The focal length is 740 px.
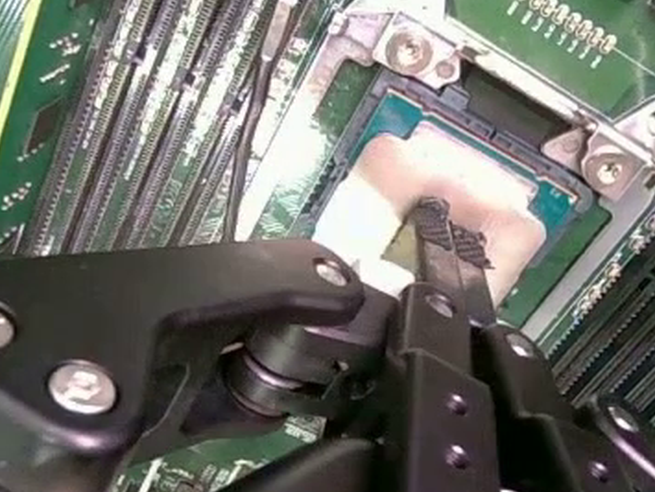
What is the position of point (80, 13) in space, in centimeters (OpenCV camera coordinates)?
(-4.2, -4.0, 13.2)

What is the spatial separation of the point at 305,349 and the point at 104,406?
0.04m

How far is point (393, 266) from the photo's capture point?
0.15 m

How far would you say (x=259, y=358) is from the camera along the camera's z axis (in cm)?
10.8

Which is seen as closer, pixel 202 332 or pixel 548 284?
pixel 202 332

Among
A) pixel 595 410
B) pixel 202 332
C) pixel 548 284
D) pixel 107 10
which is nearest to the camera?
pixel 202 332

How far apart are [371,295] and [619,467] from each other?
4.8cm

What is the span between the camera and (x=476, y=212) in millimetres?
151

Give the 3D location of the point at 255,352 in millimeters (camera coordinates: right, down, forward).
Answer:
(-10, 16, 108)

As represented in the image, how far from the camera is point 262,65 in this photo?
148 mm

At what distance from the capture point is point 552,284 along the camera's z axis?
16.4 centimetres

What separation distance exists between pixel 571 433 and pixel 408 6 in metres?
0.08

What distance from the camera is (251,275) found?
0.337 ft

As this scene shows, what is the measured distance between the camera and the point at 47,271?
84 mm

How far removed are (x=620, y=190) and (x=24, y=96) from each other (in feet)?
0.37

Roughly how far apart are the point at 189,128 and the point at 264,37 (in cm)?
2.5

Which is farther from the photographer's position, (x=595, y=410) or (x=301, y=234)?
(x=301, y=234)

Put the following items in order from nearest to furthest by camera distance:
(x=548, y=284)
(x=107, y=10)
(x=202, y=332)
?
(x=202, y=332), (x=107, y=10), (x=548, y=284)

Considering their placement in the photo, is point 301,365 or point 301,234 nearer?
point 301,365

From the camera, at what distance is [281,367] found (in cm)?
10.8

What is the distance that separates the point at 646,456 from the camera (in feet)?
0.34

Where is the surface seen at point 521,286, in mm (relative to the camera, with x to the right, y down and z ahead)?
(44, 9, 164)
